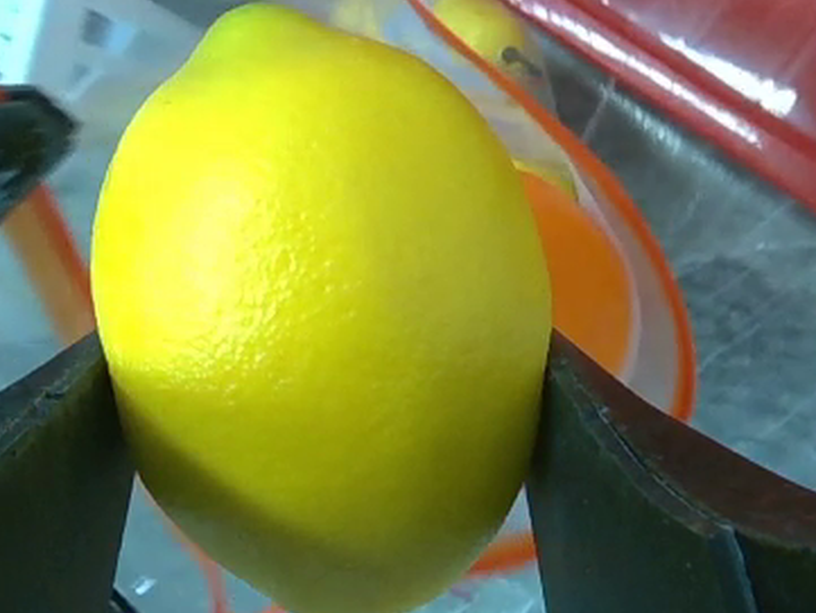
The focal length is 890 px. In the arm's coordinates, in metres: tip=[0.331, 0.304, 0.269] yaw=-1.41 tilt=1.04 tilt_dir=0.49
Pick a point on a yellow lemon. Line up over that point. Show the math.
Yellow lemon: at (322, 279)
Where the gripper would land: (646, 318)
Offset right in the picture: about 0.023 m, ignoring height (the point only appears left of the landing spot because of the viewpoint)
Offset up in the picture: about 0.008 m
Picture right, in the arm's axes = (cos(yaw), sin(yaw)) = (cos(-1.41), sin(-1.41)) = (0.160, -0.987)
Picture up, in the arm's axes = (-sin(yaw), cos(yaw)) = (0.987, 0.160)
Move = offset right * picture right + offset up * picture up = 0.023 * (0.160, -0.987) + 0.008 * (0.987, 0.160) = (0.012, -0.021) m
New position = tip + move = (0.331, 0.304) + (0.012, -0.021) = (0.343, 0.283) m
Distance to move = sqrt(0.012^2 + (-0.021)^2) = 0.024 m
Lined up already (within 0.02 m)? 0.024 >= 0.02, so no
